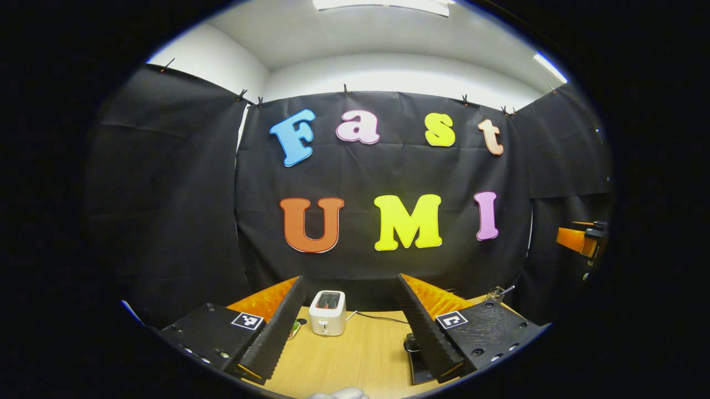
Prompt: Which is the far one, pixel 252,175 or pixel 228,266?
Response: Pixel 252,175

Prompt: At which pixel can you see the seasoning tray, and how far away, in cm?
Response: No seasoning tray in view, so I can't say.

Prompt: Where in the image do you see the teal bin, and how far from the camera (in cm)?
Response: I can't see the teal bin here.

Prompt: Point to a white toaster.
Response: 327,313

